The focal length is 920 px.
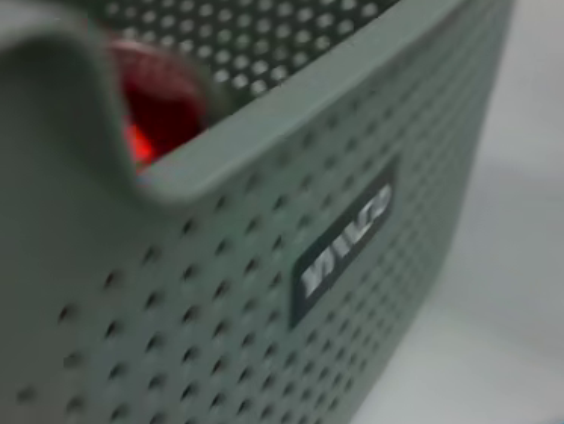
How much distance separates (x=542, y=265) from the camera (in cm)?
41.1

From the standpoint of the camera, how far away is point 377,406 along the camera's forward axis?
1.074 ft

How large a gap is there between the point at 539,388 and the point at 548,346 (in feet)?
0.085

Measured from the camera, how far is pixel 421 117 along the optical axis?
253 millimetres

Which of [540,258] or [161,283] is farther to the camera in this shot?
[540,258]

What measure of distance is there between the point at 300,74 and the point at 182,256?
0.042 meters

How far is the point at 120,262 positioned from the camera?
0.143 m

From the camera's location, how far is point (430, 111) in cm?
26.0

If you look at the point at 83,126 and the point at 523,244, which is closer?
the point at 83,126

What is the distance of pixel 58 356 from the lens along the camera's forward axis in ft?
0.460

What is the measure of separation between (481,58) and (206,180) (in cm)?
18.4

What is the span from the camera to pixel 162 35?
1.487ft

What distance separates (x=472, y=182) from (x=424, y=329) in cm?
12.3

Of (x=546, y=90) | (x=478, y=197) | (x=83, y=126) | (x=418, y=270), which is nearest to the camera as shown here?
(x=83, y=126)

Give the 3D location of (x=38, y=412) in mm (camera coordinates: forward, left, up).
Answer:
(142, 38, -32)

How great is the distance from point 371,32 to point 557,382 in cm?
20.1

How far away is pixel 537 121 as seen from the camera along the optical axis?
0.527 meters

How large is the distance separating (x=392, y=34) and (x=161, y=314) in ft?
0.257

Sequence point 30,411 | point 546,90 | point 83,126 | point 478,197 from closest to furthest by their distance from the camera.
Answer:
point 83,126, point 30,411, point 478,197, point 546,90

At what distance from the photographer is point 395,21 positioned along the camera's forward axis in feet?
0.660

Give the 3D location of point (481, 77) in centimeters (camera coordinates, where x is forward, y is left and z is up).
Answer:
(31.8, -6.6, 4.5)

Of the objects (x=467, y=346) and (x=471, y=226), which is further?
(x=471, y=226)

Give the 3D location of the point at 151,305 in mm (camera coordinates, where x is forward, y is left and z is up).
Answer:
(157, 22, -16)
